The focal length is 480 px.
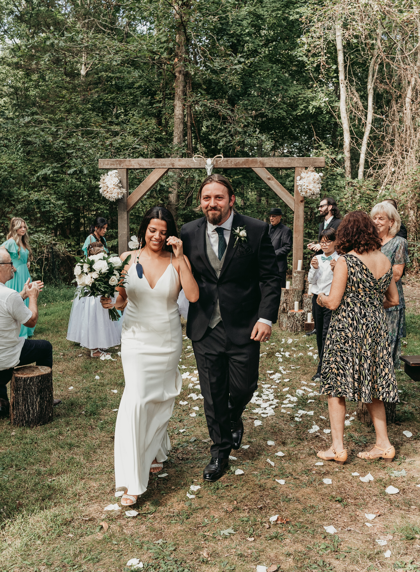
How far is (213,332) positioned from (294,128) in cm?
1625

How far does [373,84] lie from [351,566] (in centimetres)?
1637

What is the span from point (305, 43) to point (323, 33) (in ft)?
2.22

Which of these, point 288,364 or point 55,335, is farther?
point 55,335

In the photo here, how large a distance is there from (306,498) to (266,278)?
171 centimetres

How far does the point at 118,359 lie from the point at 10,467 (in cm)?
325

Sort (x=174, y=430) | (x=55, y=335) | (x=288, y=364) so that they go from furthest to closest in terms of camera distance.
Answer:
(x=55, y=335)
(x=288, y=364)
(x=174, y=430)

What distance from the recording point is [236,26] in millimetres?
15562

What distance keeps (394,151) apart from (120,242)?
994 cm

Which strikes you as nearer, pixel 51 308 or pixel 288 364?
pixel 288 364

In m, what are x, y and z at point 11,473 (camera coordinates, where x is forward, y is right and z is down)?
(4.12, -1.70, 1.61)

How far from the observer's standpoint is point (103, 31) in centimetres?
1709

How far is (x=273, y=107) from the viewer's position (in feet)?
53.8

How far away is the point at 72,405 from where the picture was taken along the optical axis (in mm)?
5668

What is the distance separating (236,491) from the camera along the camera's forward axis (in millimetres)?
3764

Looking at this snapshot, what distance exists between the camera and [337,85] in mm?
18984

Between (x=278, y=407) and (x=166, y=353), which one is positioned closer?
(x=166, y=353)

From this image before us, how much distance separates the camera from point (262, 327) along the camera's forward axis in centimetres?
376

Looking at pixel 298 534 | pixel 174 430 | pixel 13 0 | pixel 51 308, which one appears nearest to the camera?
pixel 298 534

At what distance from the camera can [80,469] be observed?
4152 millimetres

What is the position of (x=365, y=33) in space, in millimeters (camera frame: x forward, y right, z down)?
(14703, 4755, -7720)

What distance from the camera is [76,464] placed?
167 inches

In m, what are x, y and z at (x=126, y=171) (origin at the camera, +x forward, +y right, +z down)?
(9.16, -1.60, -2.19)
